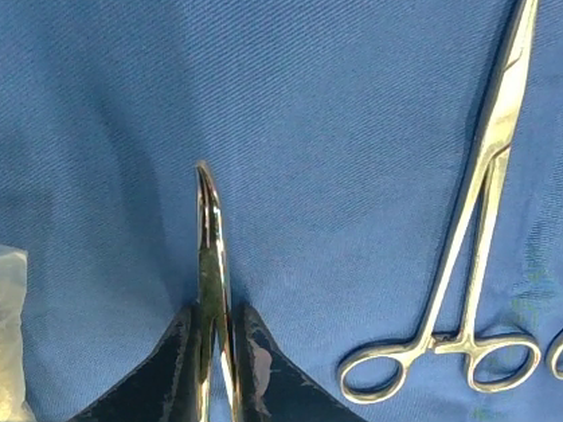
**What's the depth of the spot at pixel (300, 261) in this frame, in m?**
0.139

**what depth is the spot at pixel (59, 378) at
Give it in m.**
0.145

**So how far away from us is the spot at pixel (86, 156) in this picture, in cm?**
10.9

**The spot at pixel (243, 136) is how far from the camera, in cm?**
11.5

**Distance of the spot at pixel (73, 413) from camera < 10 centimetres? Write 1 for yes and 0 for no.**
0

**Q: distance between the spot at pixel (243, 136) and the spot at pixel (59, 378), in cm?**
8.3

